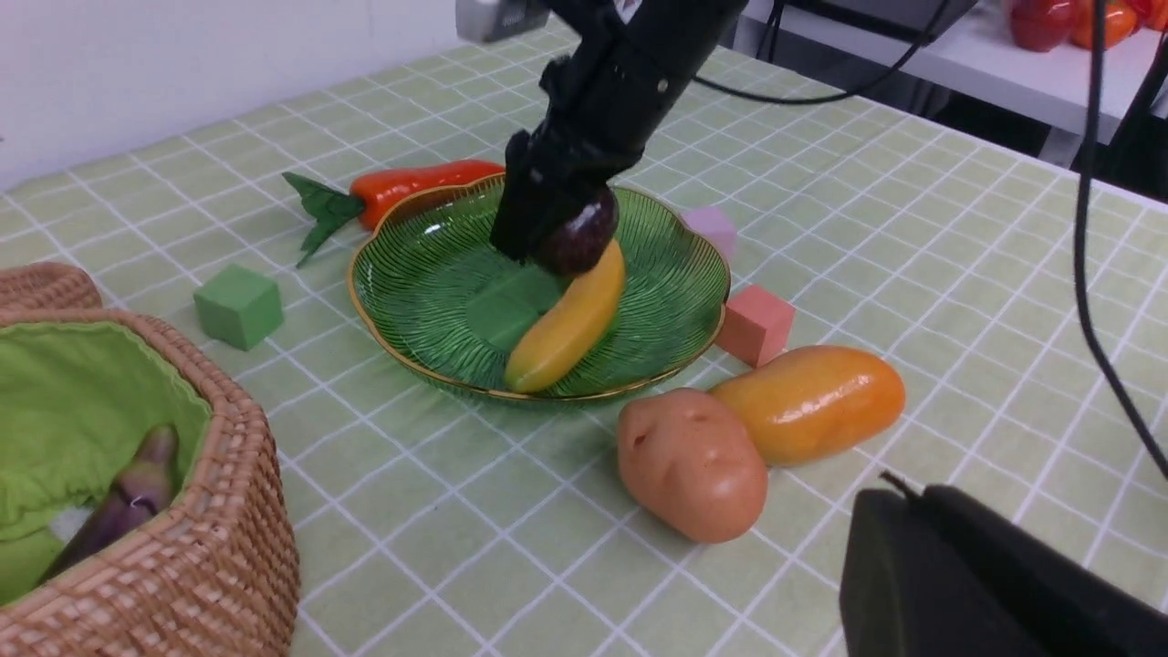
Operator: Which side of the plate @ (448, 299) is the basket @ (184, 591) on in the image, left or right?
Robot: left
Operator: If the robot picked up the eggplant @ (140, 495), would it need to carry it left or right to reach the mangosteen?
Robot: right
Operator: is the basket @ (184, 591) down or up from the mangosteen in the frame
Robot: down
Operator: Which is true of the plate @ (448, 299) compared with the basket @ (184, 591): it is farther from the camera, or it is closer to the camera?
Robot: farther
